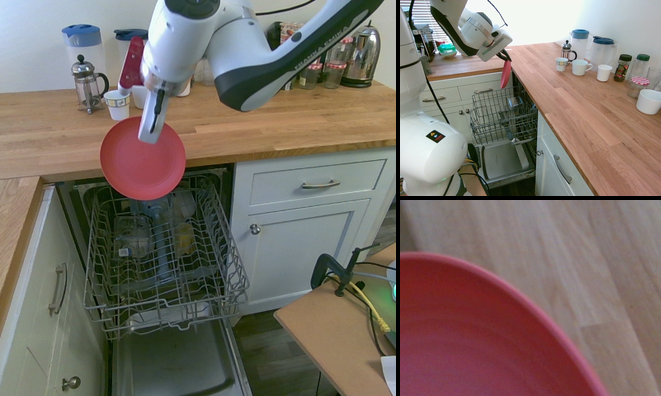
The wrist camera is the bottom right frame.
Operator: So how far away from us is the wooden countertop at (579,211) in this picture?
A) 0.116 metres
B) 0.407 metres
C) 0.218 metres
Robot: B)
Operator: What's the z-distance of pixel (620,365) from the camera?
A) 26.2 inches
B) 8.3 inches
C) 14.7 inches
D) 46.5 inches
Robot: C)
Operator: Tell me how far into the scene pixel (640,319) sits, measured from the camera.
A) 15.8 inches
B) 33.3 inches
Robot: A)
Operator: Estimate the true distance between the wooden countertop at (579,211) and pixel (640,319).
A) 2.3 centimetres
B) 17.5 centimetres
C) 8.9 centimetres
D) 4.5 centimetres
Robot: C)
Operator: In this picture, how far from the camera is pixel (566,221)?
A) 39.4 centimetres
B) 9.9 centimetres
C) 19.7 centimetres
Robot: A)
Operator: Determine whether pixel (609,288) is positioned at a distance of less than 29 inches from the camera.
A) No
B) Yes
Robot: B)
